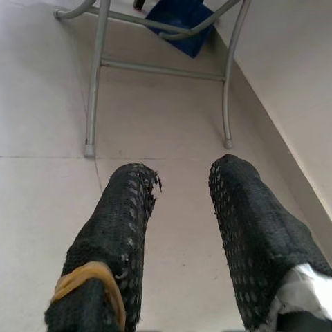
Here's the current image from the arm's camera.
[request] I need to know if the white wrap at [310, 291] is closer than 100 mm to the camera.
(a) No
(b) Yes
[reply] b
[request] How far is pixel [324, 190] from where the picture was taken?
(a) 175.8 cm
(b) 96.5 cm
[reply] b
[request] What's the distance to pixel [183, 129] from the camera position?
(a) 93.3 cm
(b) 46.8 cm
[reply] a
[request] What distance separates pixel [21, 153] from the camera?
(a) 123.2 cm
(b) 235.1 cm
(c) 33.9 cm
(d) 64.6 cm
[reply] d
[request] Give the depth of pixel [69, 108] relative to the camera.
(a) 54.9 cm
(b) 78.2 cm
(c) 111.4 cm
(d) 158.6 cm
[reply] b
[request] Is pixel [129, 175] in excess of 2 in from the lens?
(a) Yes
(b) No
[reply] a
